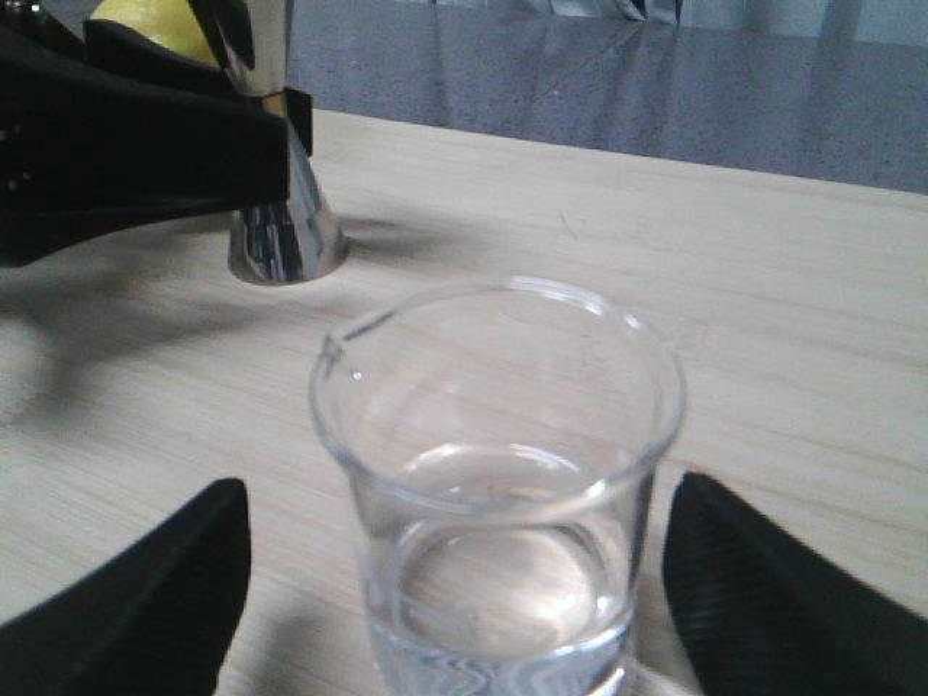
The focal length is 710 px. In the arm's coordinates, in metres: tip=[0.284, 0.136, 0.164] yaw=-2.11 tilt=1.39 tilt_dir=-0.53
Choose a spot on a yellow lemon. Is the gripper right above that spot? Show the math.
Yellow lemon: pixel (168, 22)
Where the gripper would land: (482, 618)
Error right in the picture: about -0.119 m
Error up in the picture: about 0.244 m
Picture right, in the arm's axes = (cos(yaw), sin(yaw)) = (cos(-2.11), sin(-2.11)) = (-0.513, -0.858)
Picture up, in the arm's axes = (-sin(yaw), cos(yaw)) = (0.858, -0.513)
Move = error right * picture right + error up * picture up = -0.119 * (-0.513, -0.858) + 0.244 * (0.858, -0.513) = (0.270, -0.023) m
Goal = tip + move = (0.284, 0.136) + (0.270, -0.023) = (0.554, 0.113) m
Distance to move = sqrt(0.270^2 + (-0.023)^2) = 0.271 m
Lined up (within 0.02 m)? 0.271 >= 0.02, so no
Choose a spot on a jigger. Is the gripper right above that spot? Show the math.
Jigger: pixel (287, 239)
Where the gripper would land: (482, 618)
Error right in the picture: about -0.056 m
Error up in the picture: about 0.125 m
Picture right, in the arm's axes = (cos(yaw), sin(yaw)) = (cos(-2.11), sin(-2.11)) = (-0.513, -0.858)
Picture up, in the arm's axes = (-sin(yaw), cos(yaw)) = (0.858, -0.513)
Move = error right * picture right + error up * picture up = -0.056 * (-0.513, -0.858) + 0.125 * (0.858, -0.513) = (0.136, -0.016) m
Goal = tip + move = (0.284, 0.136) + (0.136, -0.016) = (0.420, 0.120) m
Distance to move = sqrt(0.136^2 + (-0.016)^2) = 0.137 m
Lined up (within 0.02 m)? 0.137 >= 0.02, so no
